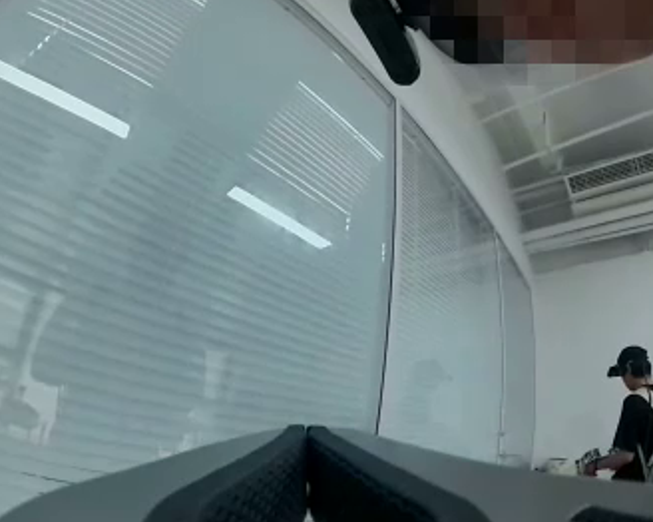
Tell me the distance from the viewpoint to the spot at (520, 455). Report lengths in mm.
1545 millimeters.
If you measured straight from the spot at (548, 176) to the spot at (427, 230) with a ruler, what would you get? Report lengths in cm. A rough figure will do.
214 centimeters.
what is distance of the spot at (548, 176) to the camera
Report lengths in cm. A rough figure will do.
230 centimeters.
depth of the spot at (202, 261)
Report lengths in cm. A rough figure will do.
44 centimeters.
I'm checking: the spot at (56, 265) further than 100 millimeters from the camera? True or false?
True.
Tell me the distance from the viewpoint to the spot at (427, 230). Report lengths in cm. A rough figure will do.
101 centimeters.
